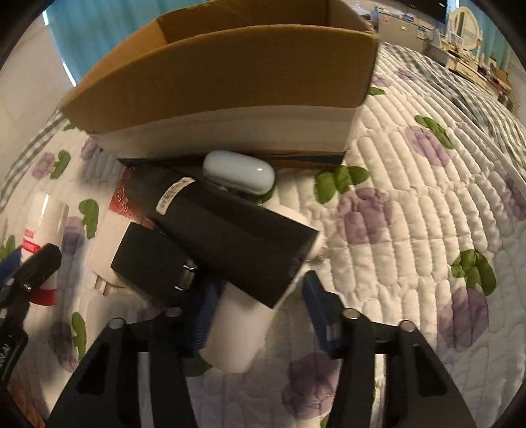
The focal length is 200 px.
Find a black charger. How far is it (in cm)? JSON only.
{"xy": [151, 260], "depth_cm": 10.1}
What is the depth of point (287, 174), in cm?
15.5
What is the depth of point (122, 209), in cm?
15.0
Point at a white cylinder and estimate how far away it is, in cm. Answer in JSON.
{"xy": [240, 329], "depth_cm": 9.0}
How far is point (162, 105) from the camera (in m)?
0.089
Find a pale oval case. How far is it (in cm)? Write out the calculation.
Pixel: (238, 173)
Edges: (234, 189), (244, 154)
Size in pixels = √((244 − 234)² + (189 − 154)²) = 36 px
Physical size ≈ 2.2 cm
Depth = focal length × physical size / size in pixels = 200 × 2.2 / 36 = 12.2 cm
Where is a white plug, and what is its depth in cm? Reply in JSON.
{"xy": [105, 250], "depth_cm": 11.6}
